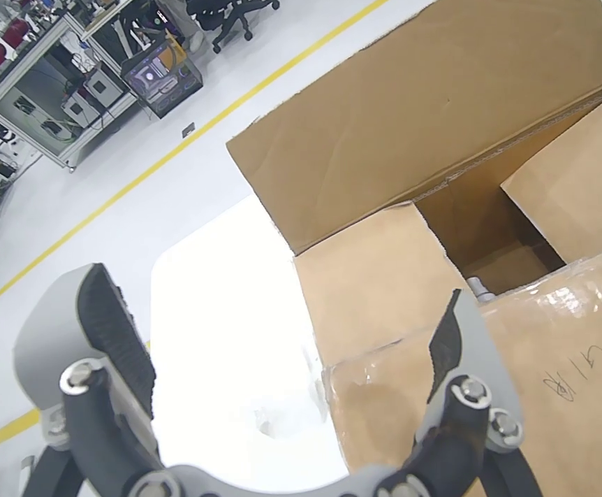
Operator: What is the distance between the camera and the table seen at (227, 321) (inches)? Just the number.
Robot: 21.1
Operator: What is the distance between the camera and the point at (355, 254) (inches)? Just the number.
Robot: 11.7
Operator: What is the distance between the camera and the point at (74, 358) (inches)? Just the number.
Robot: 3.2
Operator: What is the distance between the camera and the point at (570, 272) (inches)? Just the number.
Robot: 8.3
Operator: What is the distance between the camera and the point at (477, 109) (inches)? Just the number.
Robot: 11.6
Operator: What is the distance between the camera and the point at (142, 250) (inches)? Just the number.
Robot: 75.7
